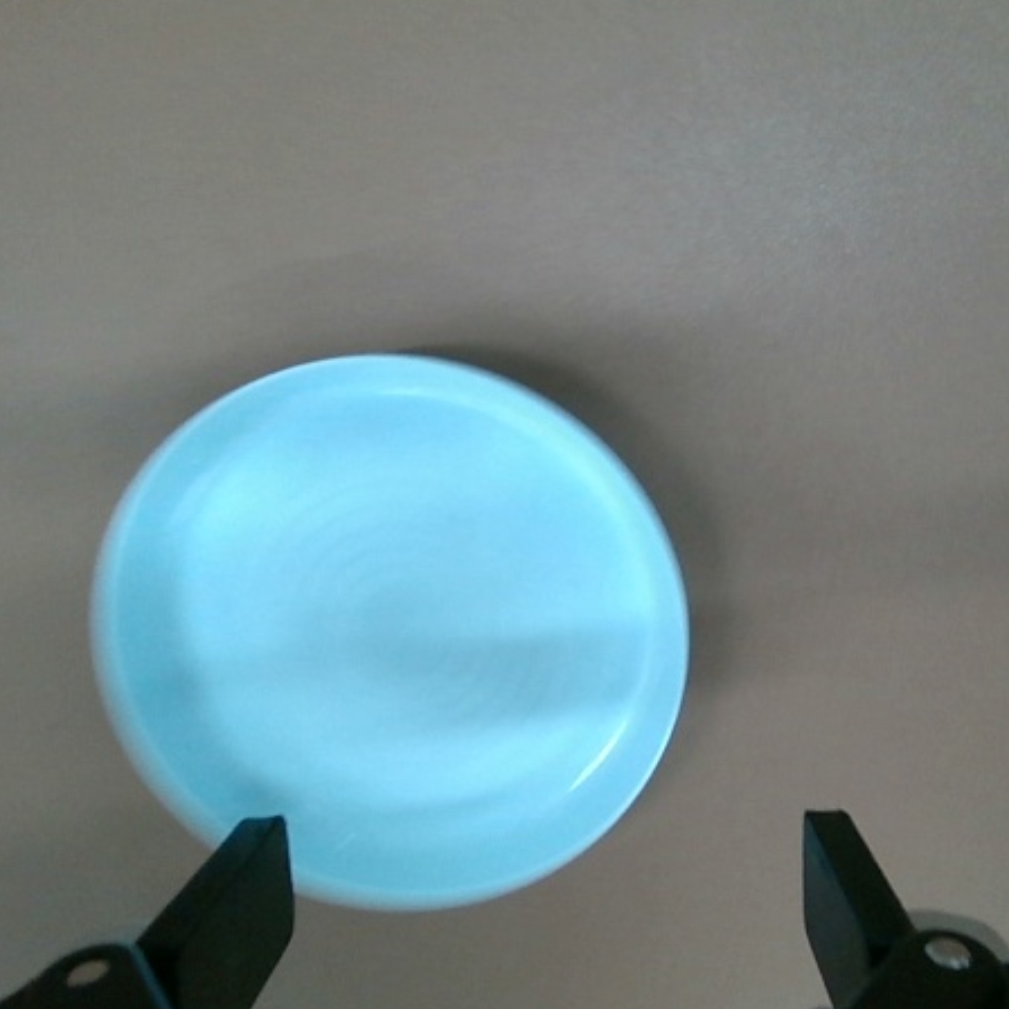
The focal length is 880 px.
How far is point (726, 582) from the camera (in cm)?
29.1
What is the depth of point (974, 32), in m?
0.251
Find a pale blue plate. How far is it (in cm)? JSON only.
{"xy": [390, 622], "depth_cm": 29.4}
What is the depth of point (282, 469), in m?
0.281
